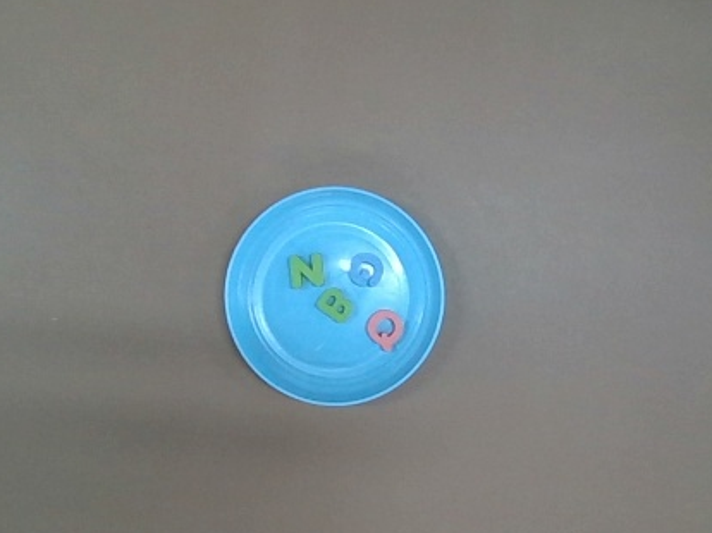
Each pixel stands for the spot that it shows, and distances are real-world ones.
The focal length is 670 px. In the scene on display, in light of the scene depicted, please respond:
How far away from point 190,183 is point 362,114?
0.565 ft

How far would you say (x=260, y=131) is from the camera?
0.63 meters

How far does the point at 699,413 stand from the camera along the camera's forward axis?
617 millimetres

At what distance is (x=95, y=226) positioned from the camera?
63.5cm

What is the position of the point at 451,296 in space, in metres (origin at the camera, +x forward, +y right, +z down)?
(0.626, 0.091, 0.029)

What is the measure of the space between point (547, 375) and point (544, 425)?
0.158 ft

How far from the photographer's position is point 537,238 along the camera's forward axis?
62.5 cm

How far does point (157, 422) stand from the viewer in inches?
24.69

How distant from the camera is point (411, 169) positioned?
630 millimetres

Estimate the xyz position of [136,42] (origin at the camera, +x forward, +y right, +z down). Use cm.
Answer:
(63.9, -20.1, -20.6)

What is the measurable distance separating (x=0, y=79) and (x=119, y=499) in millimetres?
404

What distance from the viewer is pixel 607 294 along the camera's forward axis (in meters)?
0.62

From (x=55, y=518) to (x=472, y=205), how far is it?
19.30 inches

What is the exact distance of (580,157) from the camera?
627 millimetres

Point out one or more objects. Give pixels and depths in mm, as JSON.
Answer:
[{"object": "blue plate", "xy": [308, 356], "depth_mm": 621}]
